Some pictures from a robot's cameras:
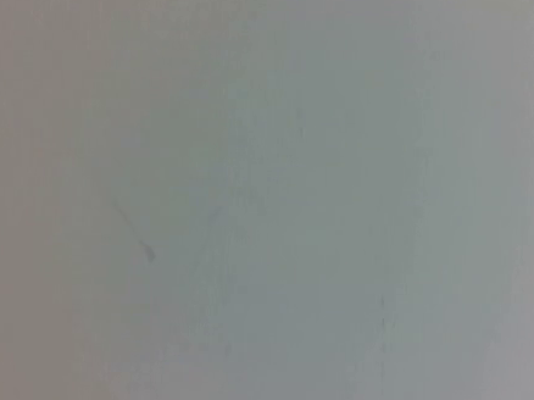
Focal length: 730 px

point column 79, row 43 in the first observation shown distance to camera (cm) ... 51.0
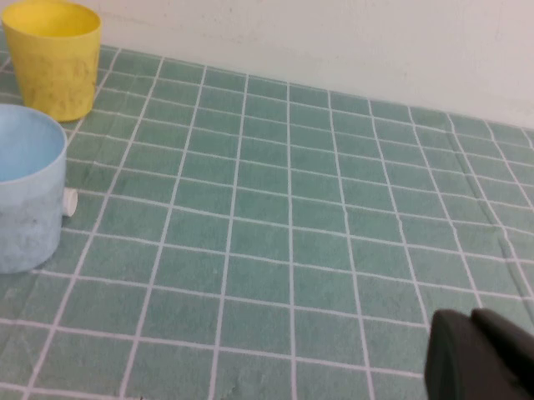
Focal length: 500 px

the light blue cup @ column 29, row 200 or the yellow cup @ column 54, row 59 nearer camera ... light blue cup
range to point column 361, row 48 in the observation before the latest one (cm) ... 49.3
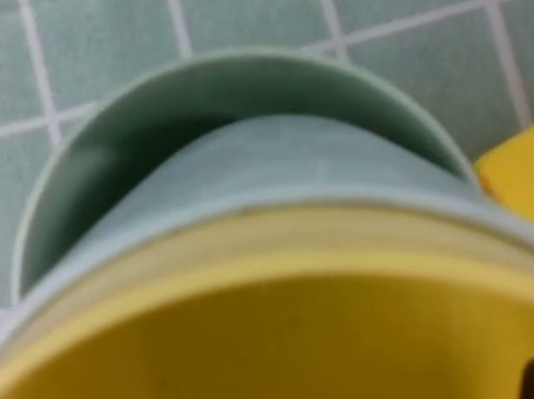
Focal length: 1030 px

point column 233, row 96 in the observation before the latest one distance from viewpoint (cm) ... 56.5
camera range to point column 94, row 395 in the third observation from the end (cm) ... 57.1
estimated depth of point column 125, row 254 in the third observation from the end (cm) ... 54.1
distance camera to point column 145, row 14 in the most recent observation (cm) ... 28.3
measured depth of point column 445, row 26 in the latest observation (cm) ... 28.1
